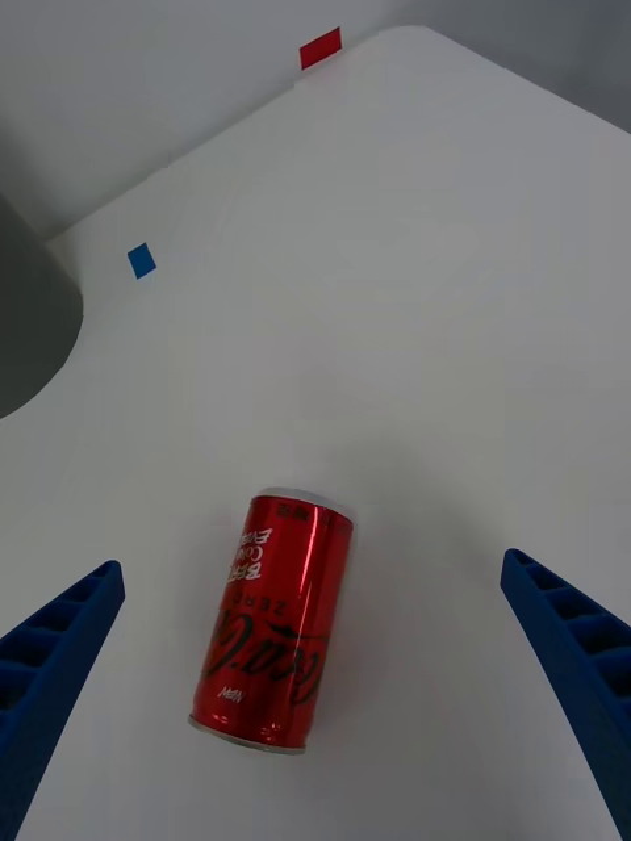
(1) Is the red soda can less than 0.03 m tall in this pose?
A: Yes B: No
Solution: B
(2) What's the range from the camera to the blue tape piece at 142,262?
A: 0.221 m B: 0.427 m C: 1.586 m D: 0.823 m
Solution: B
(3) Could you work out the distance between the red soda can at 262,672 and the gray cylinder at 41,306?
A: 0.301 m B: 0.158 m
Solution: A
